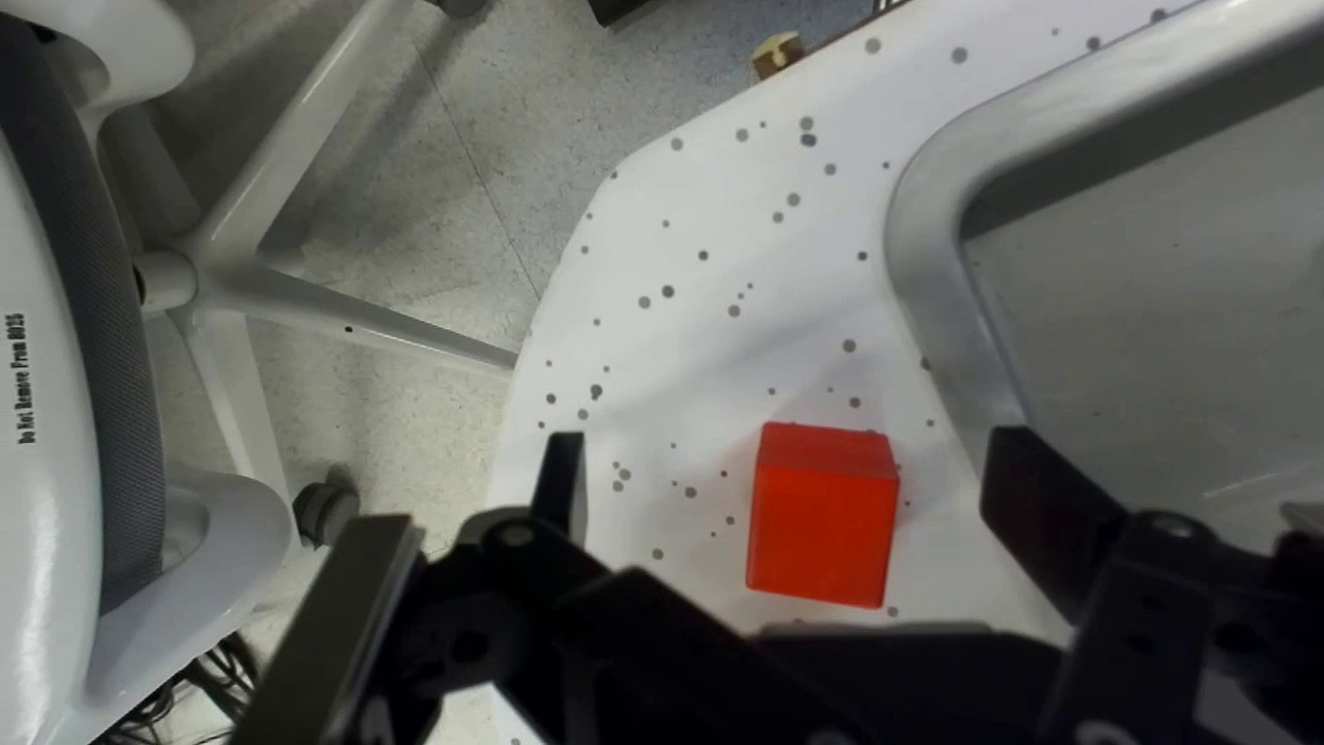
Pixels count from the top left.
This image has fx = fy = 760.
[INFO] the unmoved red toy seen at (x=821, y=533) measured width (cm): 2.8
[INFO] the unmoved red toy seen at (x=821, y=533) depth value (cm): 15.1
